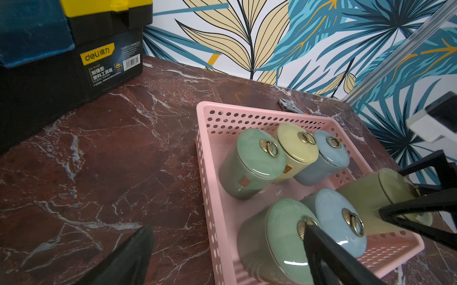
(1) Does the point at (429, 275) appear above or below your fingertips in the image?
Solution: In the image, the point at (429, 275) is below the fingertips.
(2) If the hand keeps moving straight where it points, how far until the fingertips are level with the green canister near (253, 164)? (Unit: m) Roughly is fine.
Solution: 0.11 meters in the pointing direction.
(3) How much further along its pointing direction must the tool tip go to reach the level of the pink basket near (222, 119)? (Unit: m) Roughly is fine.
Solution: Around 0.21 meters to go.
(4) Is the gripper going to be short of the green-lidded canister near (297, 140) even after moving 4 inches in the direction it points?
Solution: Yes
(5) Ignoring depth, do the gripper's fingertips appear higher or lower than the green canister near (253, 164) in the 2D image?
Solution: The gripper's fingertips are lower in the 2D image.
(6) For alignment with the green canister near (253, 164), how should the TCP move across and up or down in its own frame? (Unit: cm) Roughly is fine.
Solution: In gripper coordinates, pointing the fingers straight at the green canister near (253, 164) calls for a shift of 3 centimeters right and 3 centimeters down.
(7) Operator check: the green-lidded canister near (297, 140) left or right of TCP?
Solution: Right, that's it.
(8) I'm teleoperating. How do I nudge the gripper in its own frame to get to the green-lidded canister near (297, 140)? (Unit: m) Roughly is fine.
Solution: It's 0.11 meters right, 0.03 meters down and 0.17 meters forward.
